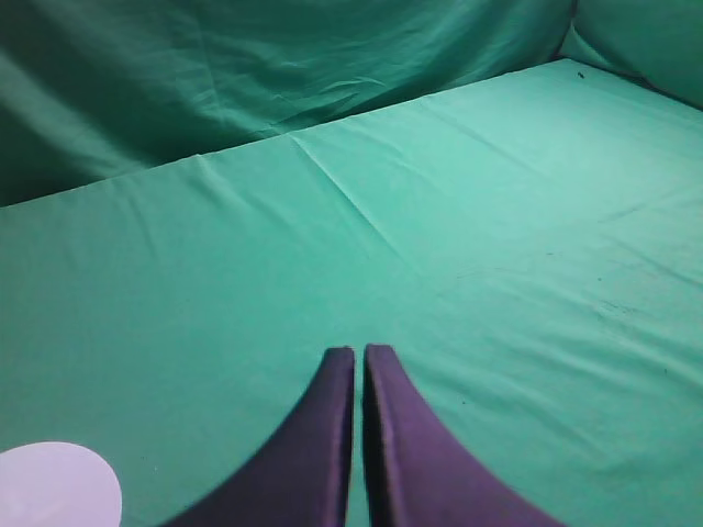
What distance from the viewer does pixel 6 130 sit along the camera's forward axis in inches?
24.04

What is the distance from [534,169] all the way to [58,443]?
58.2 cm

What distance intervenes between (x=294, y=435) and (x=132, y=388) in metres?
0.41

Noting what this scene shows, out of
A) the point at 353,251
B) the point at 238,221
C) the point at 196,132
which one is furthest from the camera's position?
the point at 196,132

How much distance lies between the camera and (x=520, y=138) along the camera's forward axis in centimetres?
74.5

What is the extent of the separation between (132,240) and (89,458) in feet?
0.83

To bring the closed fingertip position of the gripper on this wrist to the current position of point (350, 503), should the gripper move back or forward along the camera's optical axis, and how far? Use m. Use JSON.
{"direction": "forward", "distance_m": 0.253}

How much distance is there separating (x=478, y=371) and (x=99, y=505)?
0.30m

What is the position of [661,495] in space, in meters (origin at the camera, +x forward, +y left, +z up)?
(0.371, -0.211, -0.171)

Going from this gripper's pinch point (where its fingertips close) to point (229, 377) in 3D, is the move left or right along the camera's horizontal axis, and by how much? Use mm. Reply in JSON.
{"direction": "left", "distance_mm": 104}

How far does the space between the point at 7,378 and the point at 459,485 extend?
0.49m

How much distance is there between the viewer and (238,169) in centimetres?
69.4

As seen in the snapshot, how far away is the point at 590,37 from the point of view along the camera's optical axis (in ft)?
3.01

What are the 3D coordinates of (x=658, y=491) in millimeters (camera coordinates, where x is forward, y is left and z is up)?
(373, -210, -169)

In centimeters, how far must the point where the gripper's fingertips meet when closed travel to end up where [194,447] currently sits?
32.8

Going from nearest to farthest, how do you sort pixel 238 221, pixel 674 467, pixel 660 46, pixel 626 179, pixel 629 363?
pixel 674 467
pixel 629 363
pixel 238 221
pixel 626 179
pixel 660 46

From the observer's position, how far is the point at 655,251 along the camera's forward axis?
0.56 metres

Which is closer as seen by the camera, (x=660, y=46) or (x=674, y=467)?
(x=674, y=467)

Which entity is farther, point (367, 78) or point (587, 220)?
point (367, 78)

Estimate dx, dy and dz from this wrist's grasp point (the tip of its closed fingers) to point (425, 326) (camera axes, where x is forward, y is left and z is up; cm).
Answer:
(36.7, -6.4, -4.2)

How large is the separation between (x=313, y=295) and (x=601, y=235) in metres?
0.32

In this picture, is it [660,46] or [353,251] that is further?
[660,46]

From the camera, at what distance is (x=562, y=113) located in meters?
0.80

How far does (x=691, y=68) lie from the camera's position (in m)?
0.79

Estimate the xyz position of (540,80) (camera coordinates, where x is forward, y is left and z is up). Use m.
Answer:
(0.892, -0.310, 0.269)

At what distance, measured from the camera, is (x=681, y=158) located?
0.70m

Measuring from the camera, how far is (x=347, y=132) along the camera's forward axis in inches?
30.20
